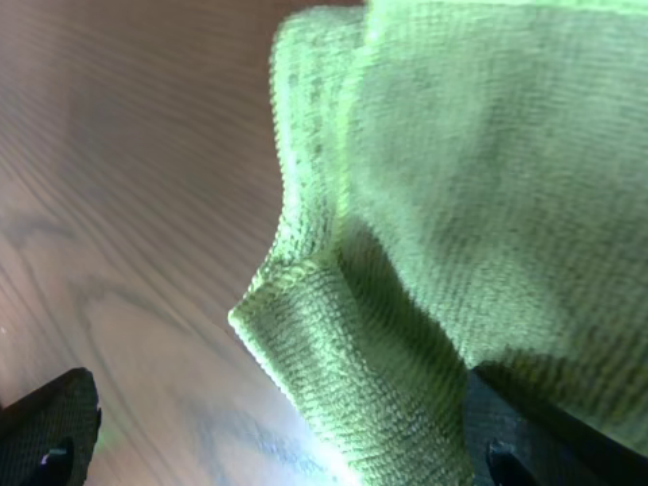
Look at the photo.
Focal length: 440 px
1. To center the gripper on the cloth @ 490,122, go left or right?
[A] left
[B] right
B
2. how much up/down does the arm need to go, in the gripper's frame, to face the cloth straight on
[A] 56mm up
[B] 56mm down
A
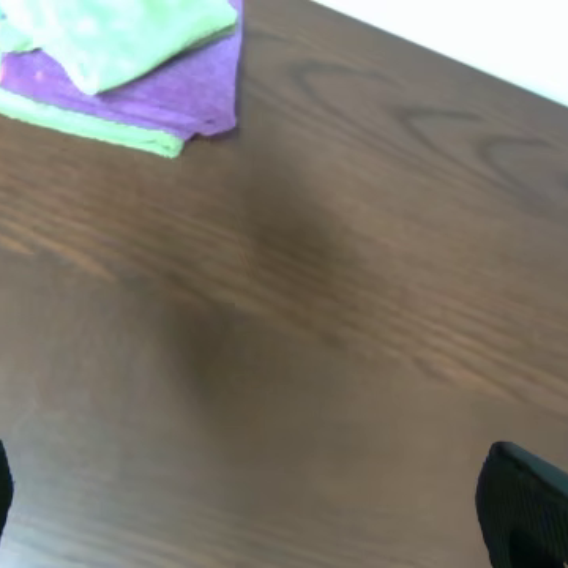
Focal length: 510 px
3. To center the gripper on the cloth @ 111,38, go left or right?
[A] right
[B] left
B
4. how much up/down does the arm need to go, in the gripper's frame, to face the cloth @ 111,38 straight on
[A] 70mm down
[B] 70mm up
B
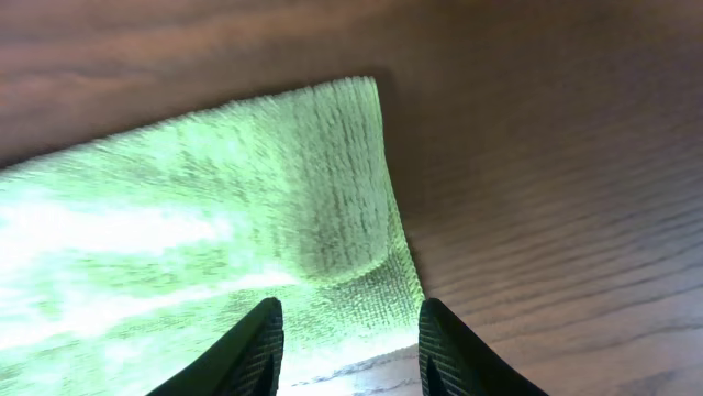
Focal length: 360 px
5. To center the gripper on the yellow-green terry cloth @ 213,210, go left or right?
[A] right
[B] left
B
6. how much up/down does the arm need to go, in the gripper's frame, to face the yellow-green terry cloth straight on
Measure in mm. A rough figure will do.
5mm up
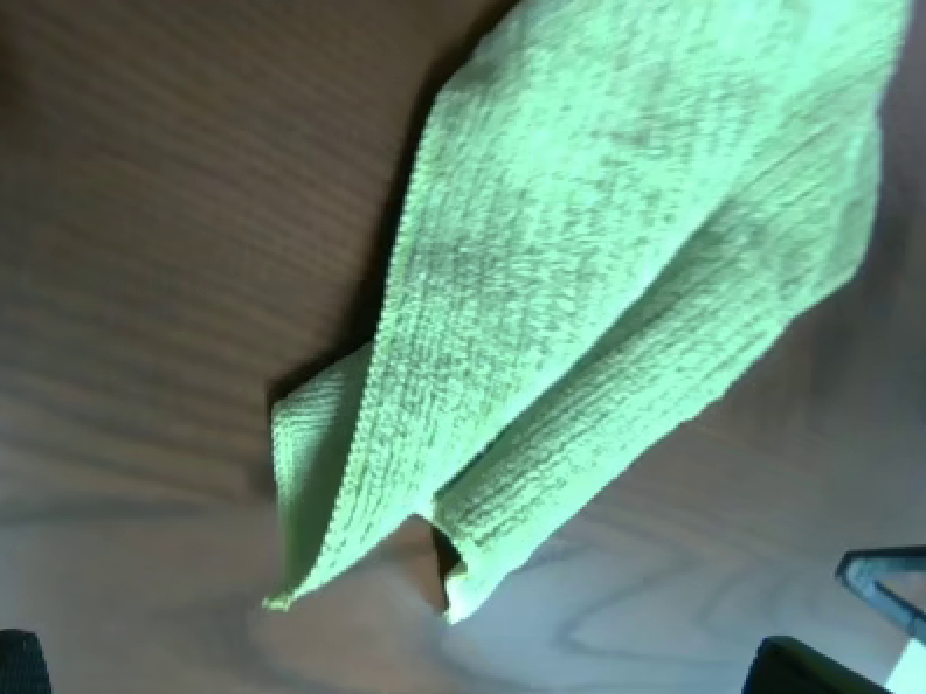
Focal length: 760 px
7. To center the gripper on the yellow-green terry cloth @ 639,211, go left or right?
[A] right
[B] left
A
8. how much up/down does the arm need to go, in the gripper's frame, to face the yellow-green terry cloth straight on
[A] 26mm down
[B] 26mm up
B
